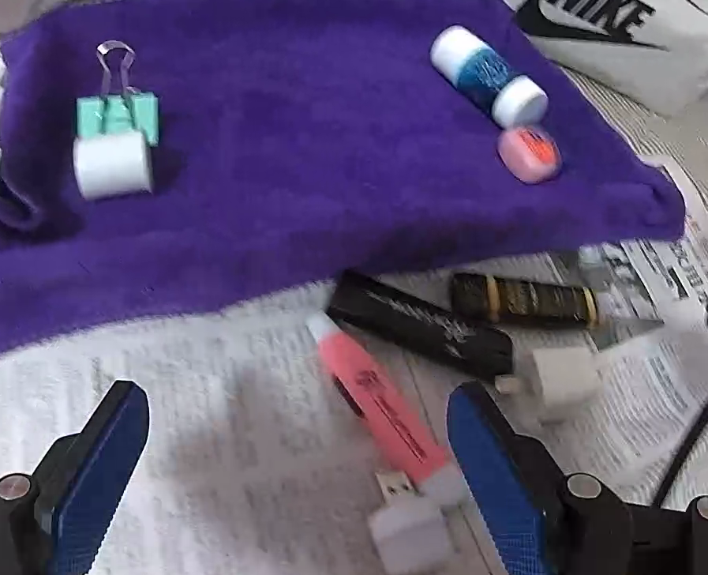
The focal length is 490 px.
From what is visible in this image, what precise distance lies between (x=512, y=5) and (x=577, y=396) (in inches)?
12.31

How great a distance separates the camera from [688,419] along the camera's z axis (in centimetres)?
19.8

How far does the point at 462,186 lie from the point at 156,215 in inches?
6.06

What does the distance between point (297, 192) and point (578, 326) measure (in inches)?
5.87

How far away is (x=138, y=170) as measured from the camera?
19.0cm

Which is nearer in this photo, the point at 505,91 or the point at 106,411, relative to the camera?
the point at 106,411

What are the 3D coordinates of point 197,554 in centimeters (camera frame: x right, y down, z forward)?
(-4.9, 8.9, 13.7)

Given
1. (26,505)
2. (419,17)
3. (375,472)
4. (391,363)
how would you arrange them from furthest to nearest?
1. (419,17)
2. (391,363)
3. (375,472)
4. (26,505)

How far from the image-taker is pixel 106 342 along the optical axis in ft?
0.560

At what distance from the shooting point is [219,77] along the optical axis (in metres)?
0.262

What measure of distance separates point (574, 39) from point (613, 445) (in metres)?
0.320

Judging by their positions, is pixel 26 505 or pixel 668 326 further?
pixel 668 326

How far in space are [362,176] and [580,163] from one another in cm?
14.7

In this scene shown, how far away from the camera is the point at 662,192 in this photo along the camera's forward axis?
236 millimetres

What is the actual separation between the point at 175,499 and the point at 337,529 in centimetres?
5.6

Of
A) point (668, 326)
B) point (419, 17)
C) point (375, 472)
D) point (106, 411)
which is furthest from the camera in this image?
point (419, 17)

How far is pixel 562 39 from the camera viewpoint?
13.48 inches

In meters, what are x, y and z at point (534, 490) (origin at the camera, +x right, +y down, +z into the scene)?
(0.032, 0.035, 0.076)

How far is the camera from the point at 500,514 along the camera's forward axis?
0.083 metres

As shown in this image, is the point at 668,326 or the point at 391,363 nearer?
the point at 391,363

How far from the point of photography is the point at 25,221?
0.521ft

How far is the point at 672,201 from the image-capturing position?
0.801 feet

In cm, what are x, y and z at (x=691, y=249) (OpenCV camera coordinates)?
(23.0, -2.1, 27.0)
